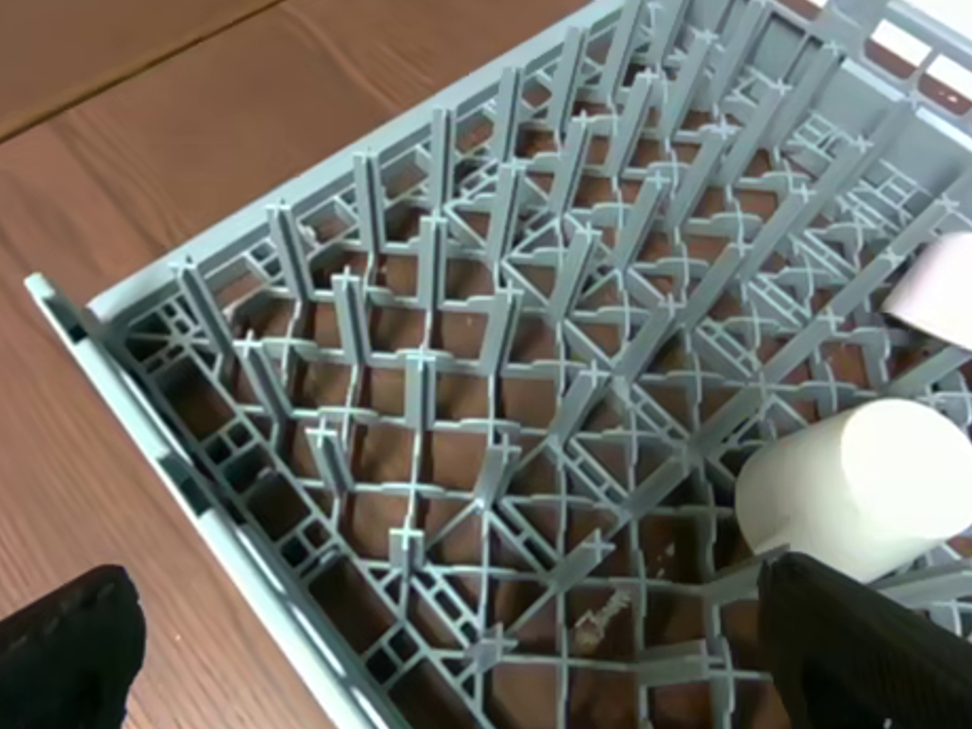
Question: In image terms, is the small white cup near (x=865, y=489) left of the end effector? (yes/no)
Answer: no

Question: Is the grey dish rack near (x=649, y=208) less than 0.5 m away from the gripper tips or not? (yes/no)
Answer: yes

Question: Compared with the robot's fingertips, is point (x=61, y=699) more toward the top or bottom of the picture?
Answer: bottom

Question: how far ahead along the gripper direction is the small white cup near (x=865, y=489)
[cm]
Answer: 14.6 cm

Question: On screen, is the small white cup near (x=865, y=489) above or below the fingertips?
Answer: above

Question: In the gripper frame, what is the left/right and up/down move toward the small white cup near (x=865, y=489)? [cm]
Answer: 16.6 cm to the right, 9.1 cm down

